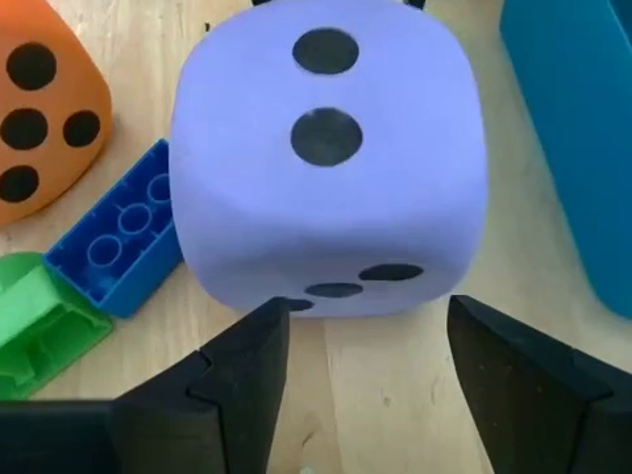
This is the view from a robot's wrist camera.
Q1. Scanning the photo from right to left, which object comes up first: the rounded purple foam die @ <328, 169> or the blue brick @ <115, 256>?
A1. The rounded purple foam die

Q2. Would the blue brick @ <115, 256> be left of centre in a horizontally flipped copy of this image?
A2. No

Q3. If a second camera were placed far out along the first camera's view direction, facing back at it, which object would it see as closer, the blue brick @ <115, 256> or the rounded purple foam die @ <328, 169>?
A3. The blue brick

Q4. If the rounded purple foam die @ <328, 169> is ranked as more distant from the camera than the blue brick @ <115, 256>, is that ranking wrong or correct?
A4. Wrong

